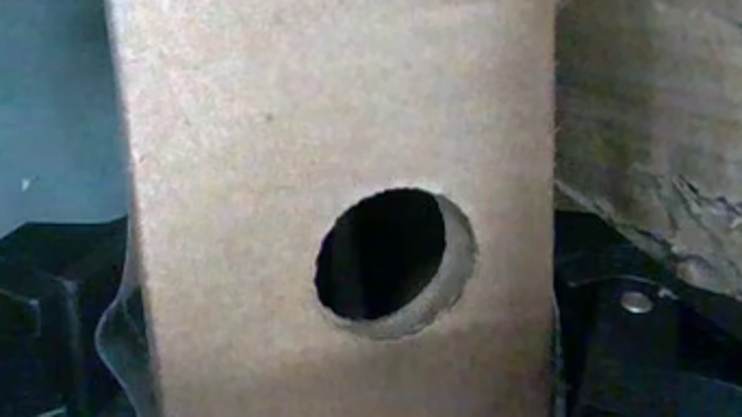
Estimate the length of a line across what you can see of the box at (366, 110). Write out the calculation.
Physical size ≈ 5.1 cm
Endpoints: (124, 110), (554, 110)
Apparent size = 554 - 124 = 430 px
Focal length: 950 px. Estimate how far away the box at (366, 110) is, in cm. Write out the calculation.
Distance from the camera = focal length × physical size / apparent size = 950 × 5.1 / 430 = 11.3 cm
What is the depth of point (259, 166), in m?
0.108
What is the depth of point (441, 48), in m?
0.109
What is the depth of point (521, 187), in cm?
11.5
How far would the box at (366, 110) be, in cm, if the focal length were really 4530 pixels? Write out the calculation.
Distance from the camera = focal length × physical size / apparent size = 4530 × 5.1 / 430 = 53.7 cm
